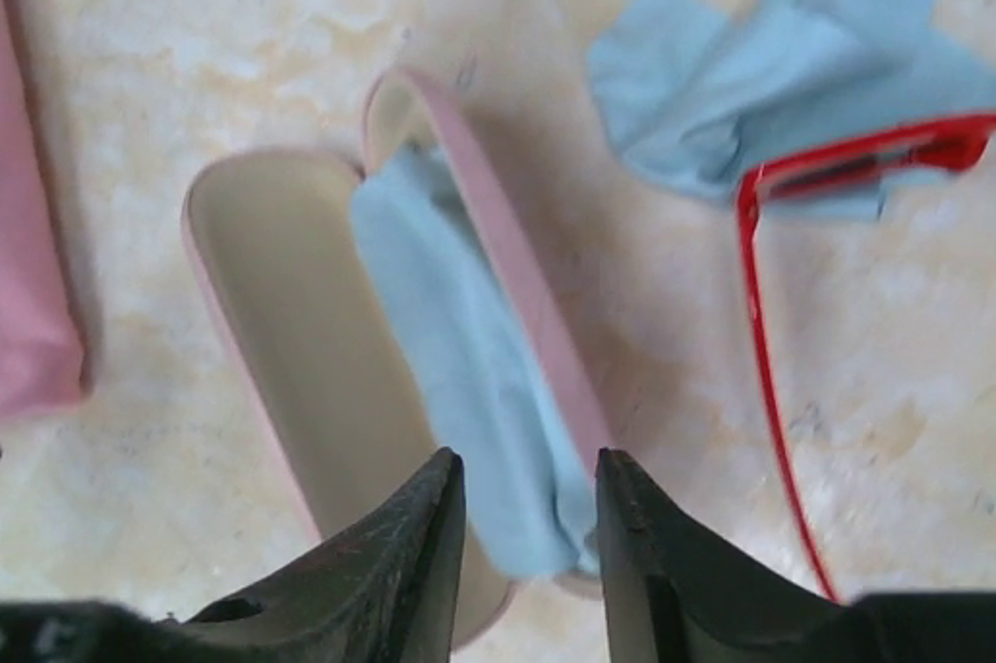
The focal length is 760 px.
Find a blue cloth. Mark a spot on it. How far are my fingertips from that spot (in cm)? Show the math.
Where the fingertips would meet: pixel (534, 463), depth ~ 14.9 cm
Blue cloth: pixel (461, 335), depth ~ 23.7 cm
Ahead = object depth - fingertip depth = 23.7 - 14.9 = 8.8 cm
Right of the fingertips ~ -2.5 cm
Down from the fingertips ~ -2.8 cm
Distance = sqrt(ahead**2 + right**2 + down**2) = sqrt(8.8**2 + (-2.5)**2 + (-2.8)**2) = 9.6 cm
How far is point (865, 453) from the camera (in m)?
0.233
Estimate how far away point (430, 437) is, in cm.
25.3
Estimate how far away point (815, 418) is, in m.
0.234
